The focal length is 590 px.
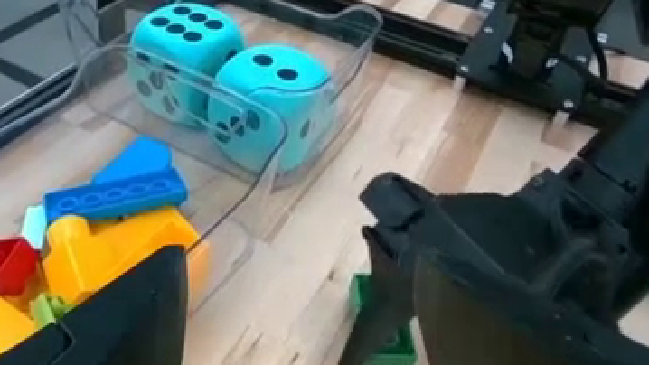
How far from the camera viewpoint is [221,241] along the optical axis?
0.445 meters

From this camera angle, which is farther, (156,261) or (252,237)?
(252,237)

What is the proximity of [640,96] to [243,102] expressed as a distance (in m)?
0.280

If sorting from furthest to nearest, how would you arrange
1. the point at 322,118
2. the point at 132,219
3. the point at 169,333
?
the point at 322,118 > the point at 132,219 > the point at 169,333

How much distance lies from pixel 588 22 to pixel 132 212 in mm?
466

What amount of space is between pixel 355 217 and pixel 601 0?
307 mm

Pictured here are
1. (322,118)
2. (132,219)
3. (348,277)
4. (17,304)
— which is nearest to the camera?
(17,304)

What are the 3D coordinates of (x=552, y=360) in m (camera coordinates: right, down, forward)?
(0.025, 0.020, 0.069)

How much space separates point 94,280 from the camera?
1.112 ft

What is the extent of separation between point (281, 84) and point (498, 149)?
0.239 metres

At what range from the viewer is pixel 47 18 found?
2310mm

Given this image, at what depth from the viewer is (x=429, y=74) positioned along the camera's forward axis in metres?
0.674

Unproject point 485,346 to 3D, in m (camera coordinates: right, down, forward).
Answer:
(0.022, 0.022, 0.083)

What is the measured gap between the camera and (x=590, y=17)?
1.915 feet

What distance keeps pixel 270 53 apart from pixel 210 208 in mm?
143

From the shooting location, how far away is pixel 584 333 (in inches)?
2.95

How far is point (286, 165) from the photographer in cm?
49.6

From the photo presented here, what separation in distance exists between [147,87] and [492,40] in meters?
0.400

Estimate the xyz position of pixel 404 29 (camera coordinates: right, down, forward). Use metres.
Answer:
(0.093, -0.183, 0.712)

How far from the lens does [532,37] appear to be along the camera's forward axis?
0.616 meters

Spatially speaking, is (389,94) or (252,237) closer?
(252,237)

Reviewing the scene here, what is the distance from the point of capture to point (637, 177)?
0.237 m

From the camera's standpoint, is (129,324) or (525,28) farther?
(525,28)
